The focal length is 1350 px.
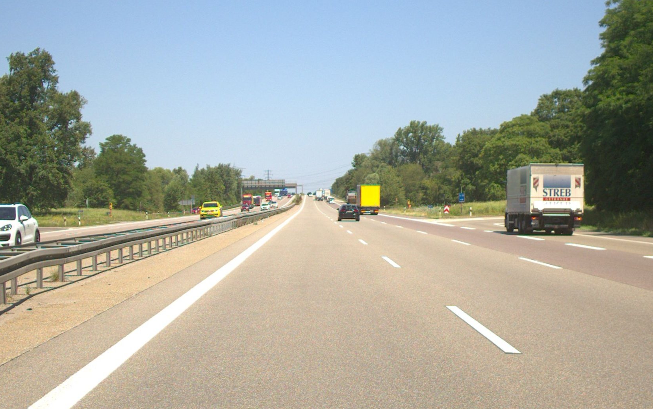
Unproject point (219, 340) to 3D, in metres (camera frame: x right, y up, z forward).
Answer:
(-1.17, -1.47, 14.75)

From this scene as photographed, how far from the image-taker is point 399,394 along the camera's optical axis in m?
10.7

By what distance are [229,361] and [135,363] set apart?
88cm

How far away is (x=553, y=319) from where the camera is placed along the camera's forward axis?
704 inches

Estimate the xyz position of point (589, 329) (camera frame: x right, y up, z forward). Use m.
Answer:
(3.18, -1.50, 16.32)

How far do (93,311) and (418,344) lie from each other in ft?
18.9

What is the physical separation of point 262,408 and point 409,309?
30.5 feet

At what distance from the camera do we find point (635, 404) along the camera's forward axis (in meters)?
10.3

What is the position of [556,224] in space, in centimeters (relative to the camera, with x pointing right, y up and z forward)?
(1085, -92, 6361)

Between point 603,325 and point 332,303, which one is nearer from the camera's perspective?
point 603,325

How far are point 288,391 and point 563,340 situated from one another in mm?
5048

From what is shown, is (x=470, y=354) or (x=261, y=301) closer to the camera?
(x=470, y=354)

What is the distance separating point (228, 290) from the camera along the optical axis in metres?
22.9

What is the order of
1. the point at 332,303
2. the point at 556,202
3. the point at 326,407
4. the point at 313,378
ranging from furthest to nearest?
1. the point at 556,202
2. the point at 332,303
3. the point at 313,378
4. the point at 326,407

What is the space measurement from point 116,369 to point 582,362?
4.45 metres

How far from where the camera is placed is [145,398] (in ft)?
34.0

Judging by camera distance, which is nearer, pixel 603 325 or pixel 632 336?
pixel 632 336

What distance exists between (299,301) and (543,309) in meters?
3.71

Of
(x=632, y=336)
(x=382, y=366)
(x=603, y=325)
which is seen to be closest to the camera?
(x=382, y=366)

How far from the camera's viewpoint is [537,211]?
6560 centimetres

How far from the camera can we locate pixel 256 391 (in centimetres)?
1087

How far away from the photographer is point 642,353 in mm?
13879

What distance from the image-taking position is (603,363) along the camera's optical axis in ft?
42.6
